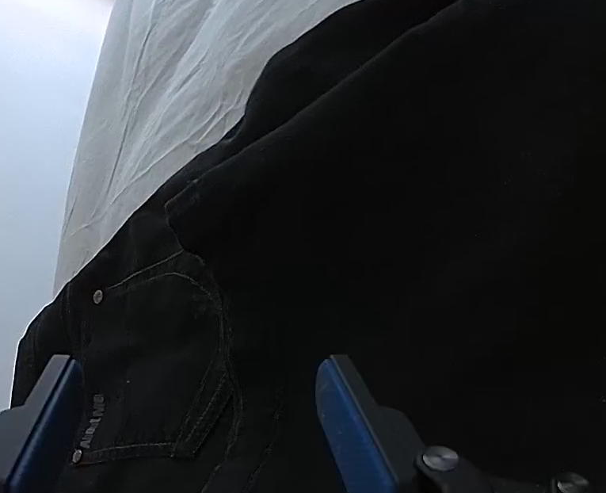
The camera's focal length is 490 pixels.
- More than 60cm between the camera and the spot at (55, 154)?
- yep
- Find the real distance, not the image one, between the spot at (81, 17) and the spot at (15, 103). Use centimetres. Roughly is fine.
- 57cm
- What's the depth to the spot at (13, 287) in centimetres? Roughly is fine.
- 114cm
